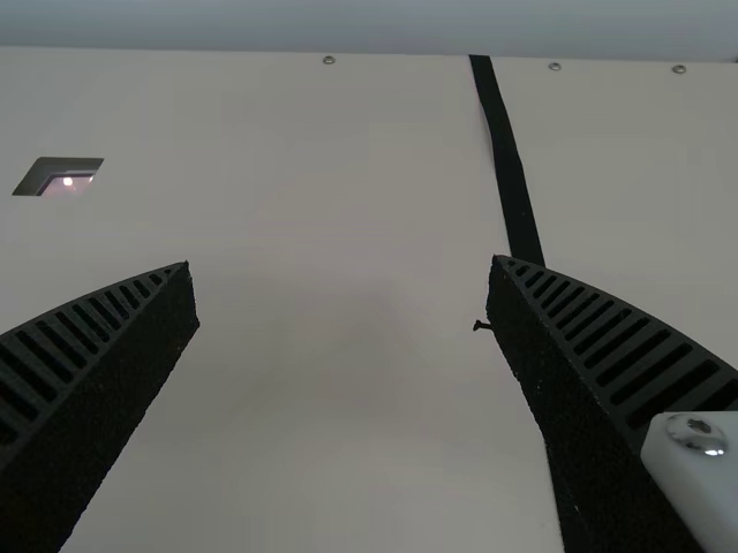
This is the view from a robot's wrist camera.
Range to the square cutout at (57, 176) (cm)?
40.1 cm
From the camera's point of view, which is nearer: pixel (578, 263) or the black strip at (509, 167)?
pixel (578, 263)
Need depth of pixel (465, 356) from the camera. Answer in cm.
29.6 cm
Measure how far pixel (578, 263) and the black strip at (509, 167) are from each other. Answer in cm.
11.3 cm
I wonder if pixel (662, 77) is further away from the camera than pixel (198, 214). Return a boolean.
true
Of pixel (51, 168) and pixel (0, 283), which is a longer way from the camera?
pixel (51, 168)
